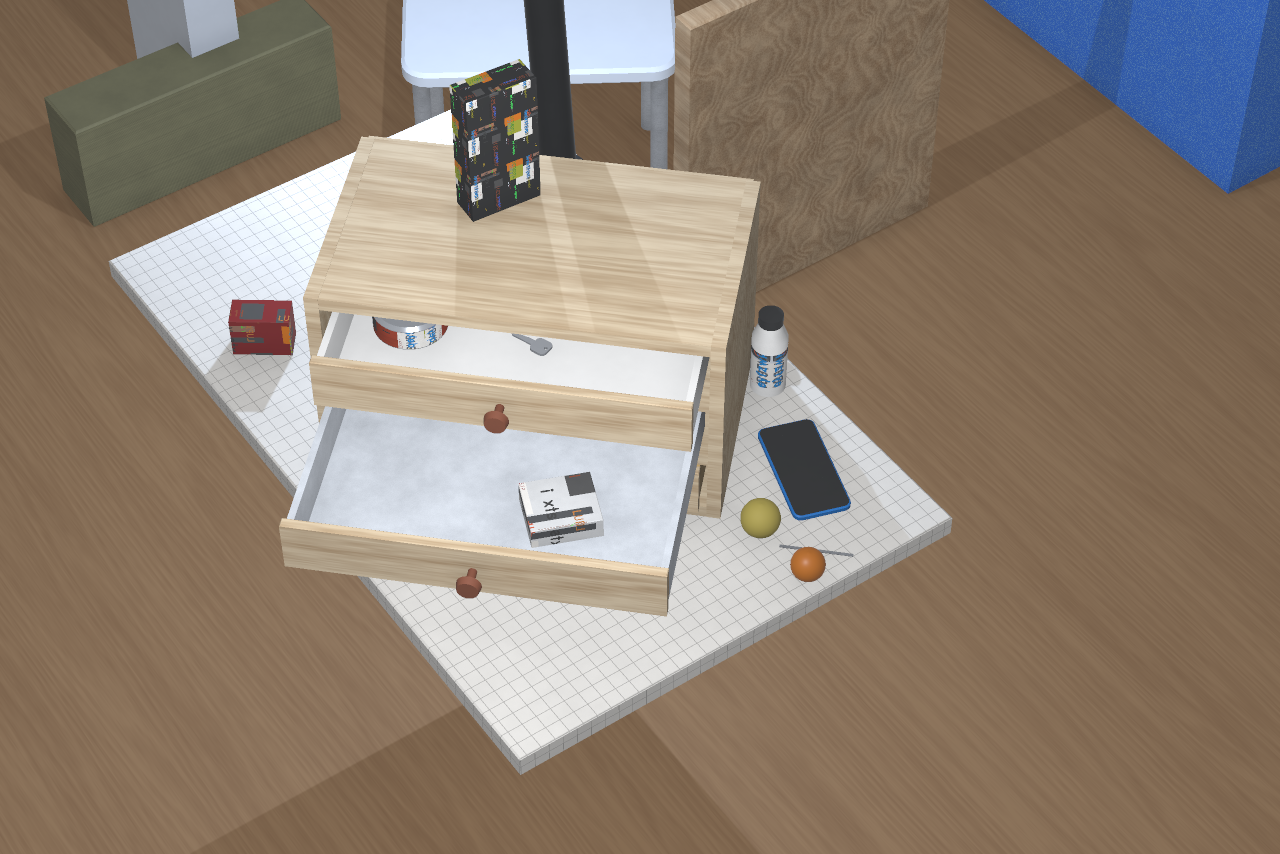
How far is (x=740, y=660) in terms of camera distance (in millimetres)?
4067

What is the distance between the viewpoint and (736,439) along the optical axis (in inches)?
125.78

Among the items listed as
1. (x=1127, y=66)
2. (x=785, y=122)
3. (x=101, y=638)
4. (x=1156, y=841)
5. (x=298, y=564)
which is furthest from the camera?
(x=1127, y=66)

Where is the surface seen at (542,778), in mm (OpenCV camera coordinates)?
(-141, 508, 3920)

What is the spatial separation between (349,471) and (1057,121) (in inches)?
88.85

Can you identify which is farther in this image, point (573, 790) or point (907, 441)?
point (907, 441)

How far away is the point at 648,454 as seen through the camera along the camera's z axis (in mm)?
3035

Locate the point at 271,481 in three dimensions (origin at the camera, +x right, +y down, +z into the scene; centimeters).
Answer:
(-58.5, 8.7, 431.2)

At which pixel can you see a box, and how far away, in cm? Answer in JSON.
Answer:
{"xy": [495, 139], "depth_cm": 297.6}

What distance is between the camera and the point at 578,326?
2.93m

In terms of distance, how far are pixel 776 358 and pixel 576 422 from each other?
36.8cm

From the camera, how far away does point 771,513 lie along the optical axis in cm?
306.1

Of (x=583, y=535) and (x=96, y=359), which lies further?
(x=96, y=359)

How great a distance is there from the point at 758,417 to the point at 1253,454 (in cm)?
141.3

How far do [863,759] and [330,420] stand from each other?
124.8cm

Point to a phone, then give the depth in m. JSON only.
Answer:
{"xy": [804, 469], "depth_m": 3.151}

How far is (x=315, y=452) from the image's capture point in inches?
116.70

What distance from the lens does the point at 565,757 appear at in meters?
3.95

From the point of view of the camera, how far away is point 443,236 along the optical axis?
3027 millimetres
